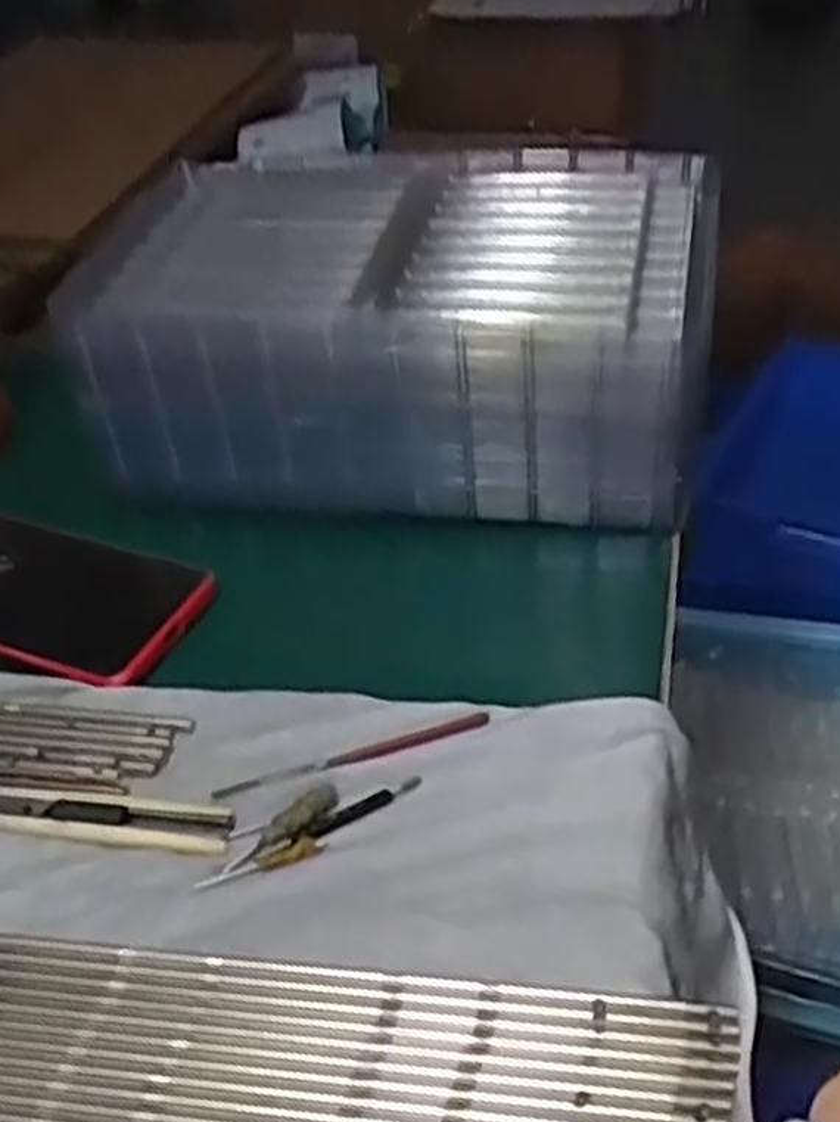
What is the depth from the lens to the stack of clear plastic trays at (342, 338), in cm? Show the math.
Opposite edges: (51, 304), (708, 346)
True size across the line of sight: about 31.8 cm
Apparent size = sqrt((708 - 51)^2 + (346 - 304)^2) = 658 px
Focal length: about 1180 px
Depth = focal length * true size / apparent size = 1180 * 31.8 / 658 = 57.0 cm
